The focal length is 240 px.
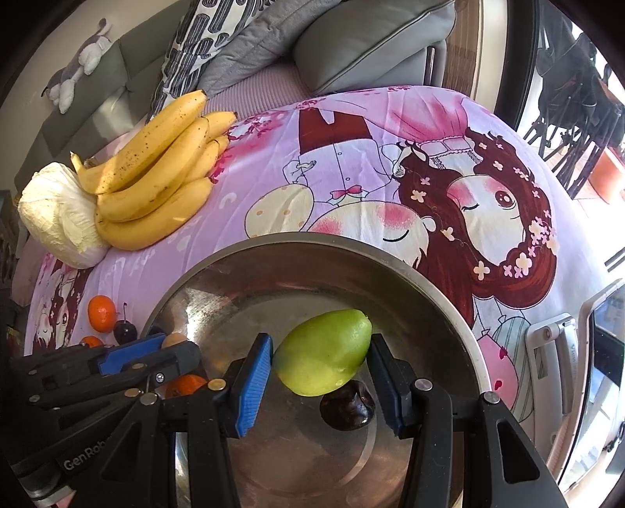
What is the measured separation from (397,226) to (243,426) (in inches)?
6.12

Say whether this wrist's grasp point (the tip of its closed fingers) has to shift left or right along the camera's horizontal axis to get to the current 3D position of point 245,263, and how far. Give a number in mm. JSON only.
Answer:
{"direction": "left", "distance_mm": 48}

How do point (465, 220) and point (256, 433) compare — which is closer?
point (256, 433)

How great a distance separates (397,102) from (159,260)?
34.5 centimetres

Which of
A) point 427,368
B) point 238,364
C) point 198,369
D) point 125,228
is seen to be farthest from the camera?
point 125,228

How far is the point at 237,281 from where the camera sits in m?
0.16

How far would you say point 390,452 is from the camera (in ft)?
0.36

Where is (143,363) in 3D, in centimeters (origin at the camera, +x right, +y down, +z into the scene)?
(-8.9, 4.5, 9.3)

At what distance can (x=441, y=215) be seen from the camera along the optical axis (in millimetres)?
162

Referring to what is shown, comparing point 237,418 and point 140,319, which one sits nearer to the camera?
point 237,418

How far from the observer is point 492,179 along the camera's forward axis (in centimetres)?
16.5

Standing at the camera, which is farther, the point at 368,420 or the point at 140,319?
the point at 140,319

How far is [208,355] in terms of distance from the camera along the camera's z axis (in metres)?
0.16

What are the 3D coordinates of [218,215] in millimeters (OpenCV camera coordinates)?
(-94, -58, 211)

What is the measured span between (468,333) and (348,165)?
176 mm

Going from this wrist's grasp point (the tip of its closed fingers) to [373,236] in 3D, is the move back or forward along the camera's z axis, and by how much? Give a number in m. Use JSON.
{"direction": "forward", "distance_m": 0.036}

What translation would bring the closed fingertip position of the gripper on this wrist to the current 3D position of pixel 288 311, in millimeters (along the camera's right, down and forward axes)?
(-21, -12, 31)

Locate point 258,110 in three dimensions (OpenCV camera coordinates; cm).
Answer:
(-10.2, -28.5, 33.4)

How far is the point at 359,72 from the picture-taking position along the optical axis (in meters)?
0.27

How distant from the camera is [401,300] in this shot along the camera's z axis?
13.0 cm

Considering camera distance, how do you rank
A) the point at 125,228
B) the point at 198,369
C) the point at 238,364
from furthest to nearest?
1. the point at 125,228
2. the point at 198,369
3. the point at 238,364

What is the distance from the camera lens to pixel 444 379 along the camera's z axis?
113 millimetres

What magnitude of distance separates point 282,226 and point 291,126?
167 millimetres

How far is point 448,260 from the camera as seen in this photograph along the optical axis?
148 mm

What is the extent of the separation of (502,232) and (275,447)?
0.23m

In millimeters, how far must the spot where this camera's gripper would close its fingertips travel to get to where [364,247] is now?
59

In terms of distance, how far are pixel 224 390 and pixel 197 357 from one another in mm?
72
